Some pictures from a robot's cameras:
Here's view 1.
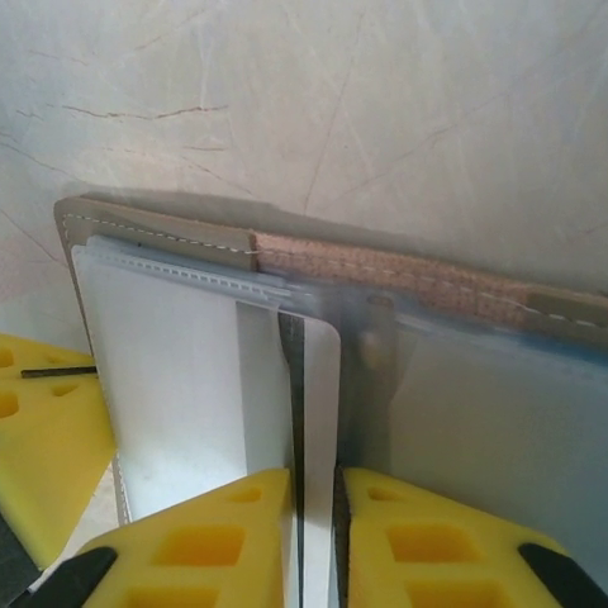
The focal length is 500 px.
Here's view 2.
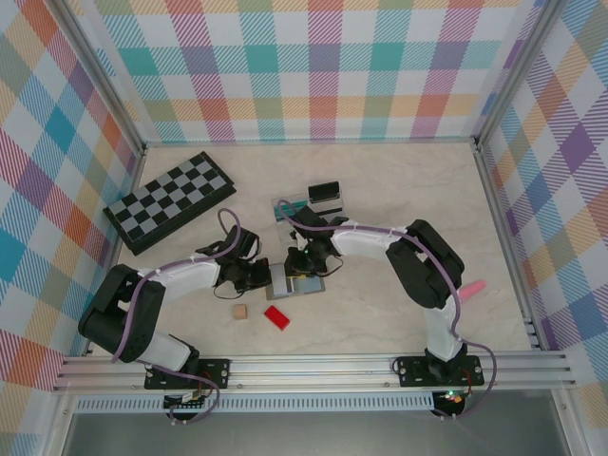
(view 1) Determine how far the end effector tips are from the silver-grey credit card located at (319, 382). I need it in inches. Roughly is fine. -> I estimate 1 inch.
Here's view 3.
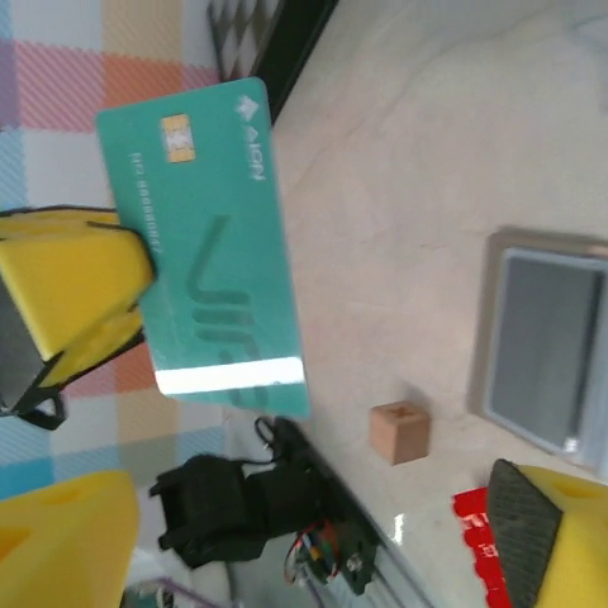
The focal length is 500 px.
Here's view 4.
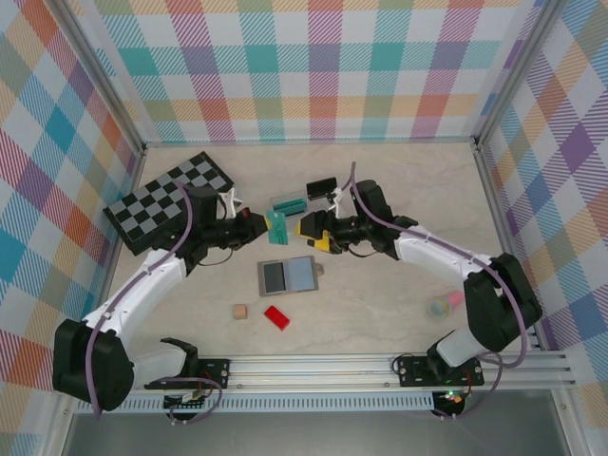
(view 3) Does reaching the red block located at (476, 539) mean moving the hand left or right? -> From what I can see, right.
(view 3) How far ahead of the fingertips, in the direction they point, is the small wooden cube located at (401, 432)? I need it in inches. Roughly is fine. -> That'd be 7 inches.
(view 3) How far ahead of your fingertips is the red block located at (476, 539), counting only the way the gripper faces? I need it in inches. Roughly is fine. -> It's 5 inches.
